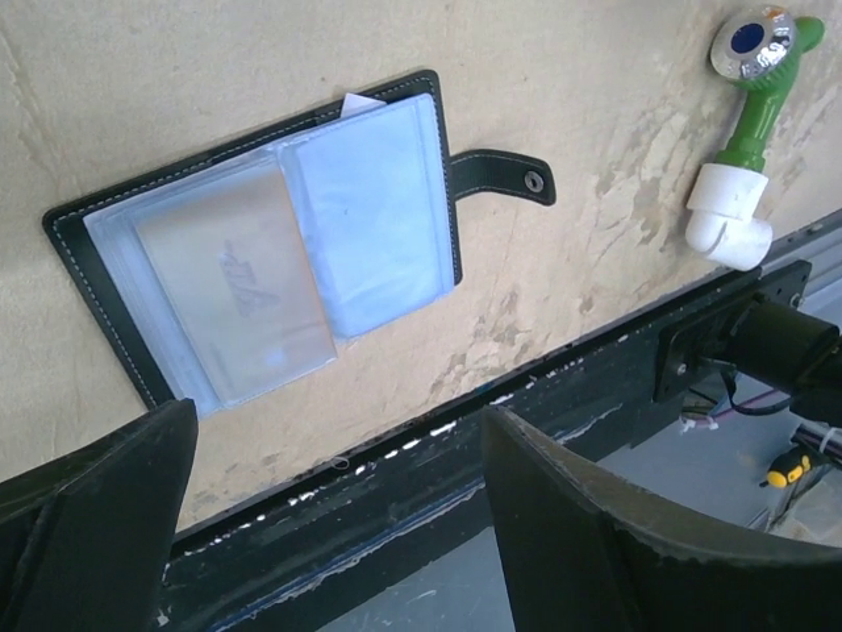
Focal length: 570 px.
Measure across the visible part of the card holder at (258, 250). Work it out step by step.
Actual span ≈ 19.1 cm
Edge pixels: (100, 324), (527, 156)
Apparent span = √((527 - 100)² + (324 - 156)²) = 459 px
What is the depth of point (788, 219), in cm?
46.7
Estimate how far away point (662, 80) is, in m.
0.311
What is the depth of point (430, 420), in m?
0.334
